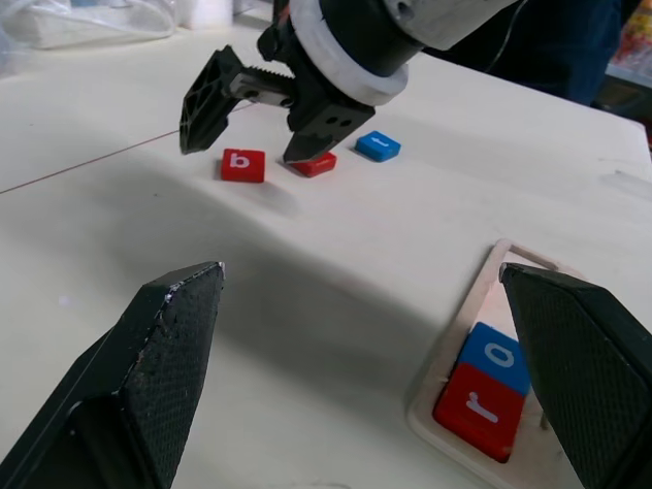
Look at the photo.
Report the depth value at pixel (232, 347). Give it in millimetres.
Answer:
179 millimetres.
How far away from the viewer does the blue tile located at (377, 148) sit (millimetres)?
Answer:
352 millimetres.
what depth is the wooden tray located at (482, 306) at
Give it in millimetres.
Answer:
228 millimetres.
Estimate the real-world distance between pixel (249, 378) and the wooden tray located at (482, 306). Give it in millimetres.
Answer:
135 millimetres.
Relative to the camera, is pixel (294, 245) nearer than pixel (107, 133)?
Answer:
Yes.
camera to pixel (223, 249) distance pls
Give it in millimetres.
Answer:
229 millimetres.
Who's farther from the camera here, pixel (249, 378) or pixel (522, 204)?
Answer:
Pixel (522, 204).
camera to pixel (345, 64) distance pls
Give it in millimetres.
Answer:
172 millimetres.
